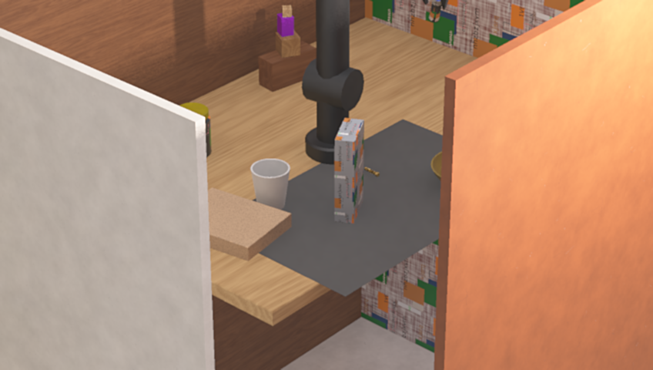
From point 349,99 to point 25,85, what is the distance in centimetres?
71.3

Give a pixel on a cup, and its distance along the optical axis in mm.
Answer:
[270,182], 3215 mm

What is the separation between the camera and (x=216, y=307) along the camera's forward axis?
3958mm

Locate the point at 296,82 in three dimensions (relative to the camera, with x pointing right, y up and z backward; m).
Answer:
(-0.065, 0.219, -3.719)

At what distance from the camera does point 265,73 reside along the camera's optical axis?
12.085 ft

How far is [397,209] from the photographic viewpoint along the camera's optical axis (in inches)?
128.60

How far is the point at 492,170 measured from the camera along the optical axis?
2.624m

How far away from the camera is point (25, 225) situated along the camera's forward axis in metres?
3.068

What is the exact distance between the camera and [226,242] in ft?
10.228

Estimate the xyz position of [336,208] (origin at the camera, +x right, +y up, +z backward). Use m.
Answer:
(0.018, -0.043, -3.213)

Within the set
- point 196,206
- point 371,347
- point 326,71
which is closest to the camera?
point 196,206

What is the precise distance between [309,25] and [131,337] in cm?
112.1

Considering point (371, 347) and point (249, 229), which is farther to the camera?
point (371, 347)

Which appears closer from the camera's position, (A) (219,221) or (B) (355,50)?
(A) (219,221)

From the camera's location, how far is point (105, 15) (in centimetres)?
337.6

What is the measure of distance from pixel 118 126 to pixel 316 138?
2.404ft

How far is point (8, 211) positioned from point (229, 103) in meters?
0.692

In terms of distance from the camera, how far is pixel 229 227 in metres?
3.152
